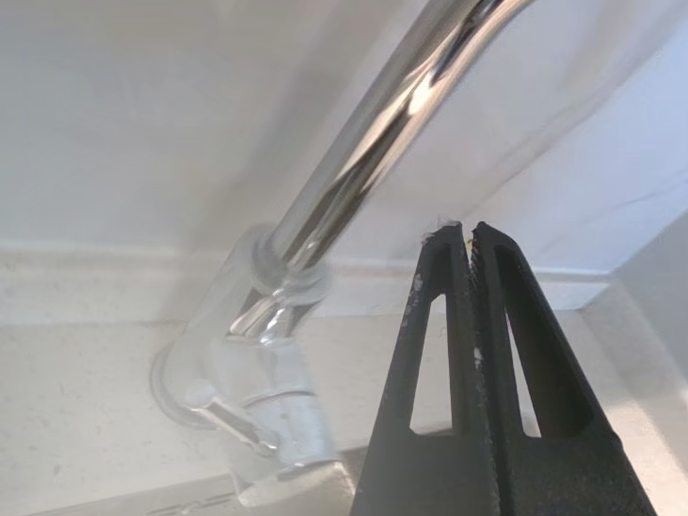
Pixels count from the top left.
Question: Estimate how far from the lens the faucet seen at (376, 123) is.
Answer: Its depth is about 205 mm.

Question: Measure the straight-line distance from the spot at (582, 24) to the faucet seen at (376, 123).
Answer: It's about 186 mm.

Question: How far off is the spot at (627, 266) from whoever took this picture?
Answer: It's roughly 565 mm from the lens.

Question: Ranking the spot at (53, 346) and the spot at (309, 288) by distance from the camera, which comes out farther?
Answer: The spot at (53, 346) is the more distant one.

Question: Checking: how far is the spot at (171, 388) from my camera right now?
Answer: The depth is 335 mm.

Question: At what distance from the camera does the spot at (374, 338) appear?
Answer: Roughly 455 mm.

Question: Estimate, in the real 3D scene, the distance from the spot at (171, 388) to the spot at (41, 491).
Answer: Just about 73 mm.

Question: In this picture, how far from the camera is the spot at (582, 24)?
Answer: 323 mm or so.

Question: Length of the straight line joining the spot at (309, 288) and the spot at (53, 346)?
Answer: I'd say 166 mm.

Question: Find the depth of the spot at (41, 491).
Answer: 302 mm from the camera.

